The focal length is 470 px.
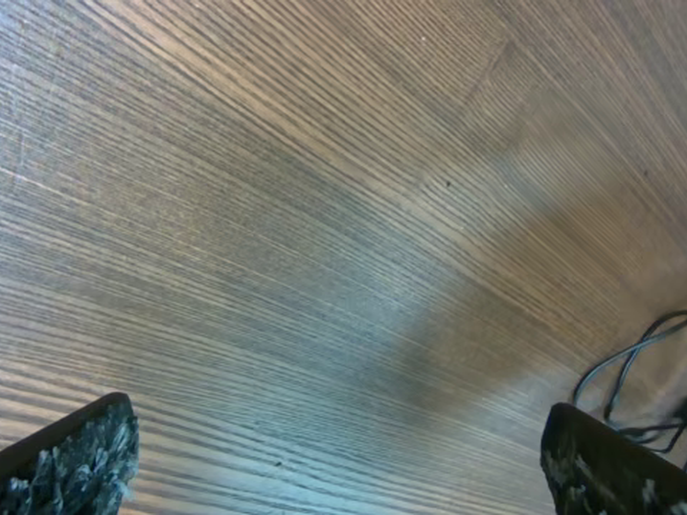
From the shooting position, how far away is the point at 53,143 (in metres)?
0.152

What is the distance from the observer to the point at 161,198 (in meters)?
0.172

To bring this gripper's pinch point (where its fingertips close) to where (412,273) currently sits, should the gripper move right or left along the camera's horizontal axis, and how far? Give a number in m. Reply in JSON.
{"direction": "right", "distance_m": 0.035}

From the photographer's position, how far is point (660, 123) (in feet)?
0.918

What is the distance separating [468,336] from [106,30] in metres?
0.224

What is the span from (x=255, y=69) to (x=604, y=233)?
9.31 inches

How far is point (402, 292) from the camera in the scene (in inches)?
9.27

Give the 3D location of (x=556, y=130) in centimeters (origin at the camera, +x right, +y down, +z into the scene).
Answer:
(11.3, -6.7, 24.5)

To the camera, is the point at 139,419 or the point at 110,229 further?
the point at 139,419

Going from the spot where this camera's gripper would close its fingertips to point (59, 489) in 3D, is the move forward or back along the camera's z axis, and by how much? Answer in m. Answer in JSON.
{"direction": "back", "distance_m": 0.024}

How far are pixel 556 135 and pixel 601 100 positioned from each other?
1.41 inches

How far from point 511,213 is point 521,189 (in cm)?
1.4

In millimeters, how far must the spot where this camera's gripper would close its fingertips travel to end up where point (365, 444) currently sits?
178

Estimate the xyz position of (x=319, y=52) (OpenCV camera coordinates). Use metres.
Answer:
(-0.009, -0.080, 0.180)

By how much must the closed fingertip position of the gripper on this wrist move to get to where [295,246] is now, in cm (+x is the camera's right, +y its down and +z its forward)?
(-2.0, -3.9, 10.6)

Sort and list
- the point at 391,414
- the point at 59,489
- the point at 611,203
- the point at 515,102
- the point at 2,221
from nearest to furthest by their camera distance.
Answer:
the point at 59,489, the point at 2,221, the point at 515,102, the point at 391,414, the point at 611,203

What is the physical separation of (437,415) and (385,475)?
1.85 inches

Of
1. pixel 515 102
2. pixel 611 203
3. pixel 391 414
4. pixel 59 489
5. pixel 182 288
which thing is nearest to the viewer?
pixel 59 489

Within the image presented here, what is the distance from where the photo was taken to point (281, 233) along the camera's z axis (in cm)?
19.7

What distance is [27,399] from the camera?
0.572 feet

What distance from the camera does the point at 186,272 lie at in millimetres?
185

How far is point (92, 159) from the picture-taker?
0.521ft

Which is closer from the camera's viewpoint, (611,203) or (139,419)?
(139,419)

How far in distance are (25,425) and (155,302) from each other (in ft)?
0.221

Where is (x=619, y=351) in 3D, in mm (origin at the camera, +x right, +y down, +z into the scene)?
(205, 70, 342)

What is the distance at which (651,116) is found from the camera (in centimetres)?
27.5

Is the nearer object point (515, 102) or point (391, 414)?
point (515, 102)
